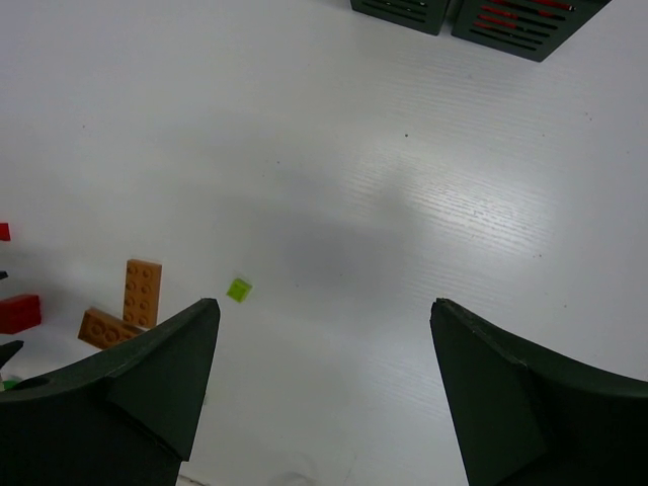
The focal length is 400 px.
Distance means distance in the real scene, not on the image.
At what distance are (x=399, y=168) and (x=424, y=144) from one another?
2.8 cm

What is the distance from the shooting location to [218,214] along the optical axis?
36.6cm

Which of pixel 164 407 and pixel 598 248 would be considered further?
pixel 598 248

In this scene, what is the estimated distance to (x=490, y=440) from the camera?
0.096m

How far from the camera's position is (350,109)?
33.6 centimetres

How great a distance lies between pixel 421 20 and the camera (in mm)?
302

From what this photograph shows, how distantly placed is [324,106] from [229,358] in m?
0.250

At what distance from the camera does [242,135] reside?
0.353m

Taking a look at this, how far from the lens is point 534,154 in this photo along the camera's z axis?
12.56 inches

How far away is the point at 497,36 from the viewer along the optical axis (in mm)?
293

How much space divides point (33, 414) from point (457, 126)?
1.083ft

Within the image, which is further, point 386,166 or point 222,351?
point 222,351

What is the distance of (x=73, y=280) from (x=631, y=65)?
529 millimetres

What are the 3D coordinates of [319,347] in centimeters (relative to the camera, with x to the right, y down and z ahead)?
(-1.1, 9.2, 36.9)

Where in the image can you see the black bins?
(405, 7)

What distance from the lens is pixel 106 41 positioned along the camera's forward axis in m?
0.360

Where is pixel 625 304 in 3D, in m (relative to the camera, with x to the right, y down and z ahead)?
(0.242, 0.046, 0.324)

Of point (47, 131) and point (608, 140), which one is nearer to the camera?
point (608, 140)
